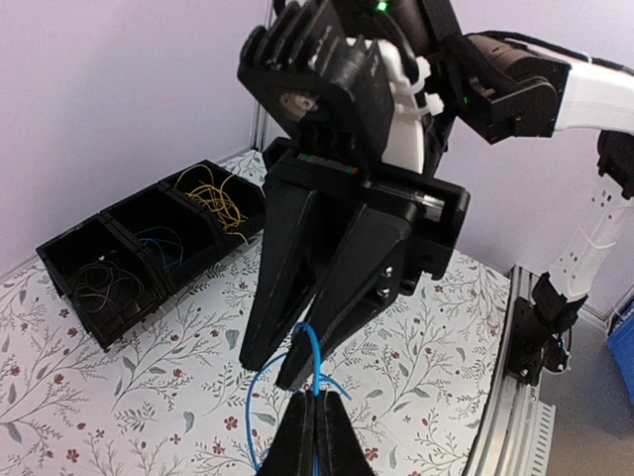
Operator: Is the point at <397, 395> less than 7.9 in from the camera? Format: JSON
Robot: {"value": false}
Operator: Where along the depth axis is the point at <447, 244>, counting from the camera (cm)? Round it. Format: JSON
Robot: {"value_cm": 15}
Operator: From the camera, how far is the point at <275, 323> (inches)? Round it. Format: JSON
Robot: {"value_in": 5}
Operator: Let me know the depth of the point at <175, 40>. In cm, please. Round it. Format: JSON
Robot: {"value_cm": 53}
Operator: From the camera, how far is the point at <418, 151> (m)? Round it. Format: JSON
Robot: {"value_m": 0.16}
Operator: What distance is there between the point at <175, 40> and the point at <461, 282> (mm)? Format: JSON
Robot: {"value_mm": 714}
